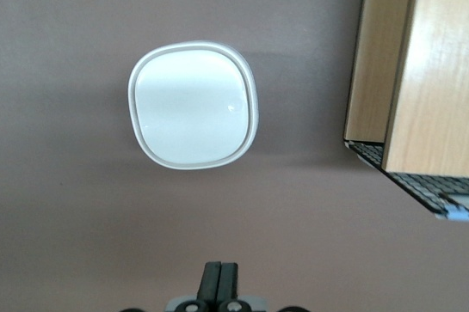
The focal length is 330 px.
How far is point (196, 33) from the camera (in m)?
0.448
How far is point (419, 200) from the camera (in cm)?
26.7
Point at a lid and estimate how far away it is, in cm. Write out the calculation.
Location: (192, 104)
Edges: (185, 42), (201, 169)
Size in the image = √((201 - 185)² + (169 - 42)²) = 128 px
Actual size ≈ 13.1 cm
Distance = focal length · actual size / size in the image = 330 · 13.1 / 128 = 33.8 cm
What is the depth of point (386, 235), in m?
0.525
